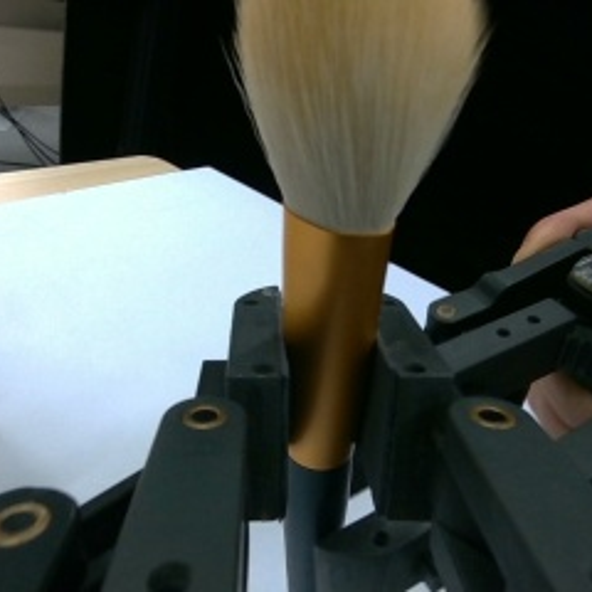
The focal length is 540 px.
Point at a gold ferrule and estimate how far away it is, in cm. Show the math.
Location: (334, 265)
Edges: (284, 337), (372, 351)
Apparent size = √((372 − 284)² + (351 − 337)²) = 89 px
Actual size ≈ 1.4 cm
Depth = focal length × actual size / apparent size = 540 × 1.4 / 89 = 8.5 cm
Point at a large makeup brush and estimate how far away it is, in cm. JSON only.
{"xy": [356, 67], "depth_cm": 6.3}
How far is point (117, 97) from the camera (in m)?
1.38
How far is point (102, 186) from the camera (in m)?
0.52
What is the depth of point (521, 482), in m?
0.06
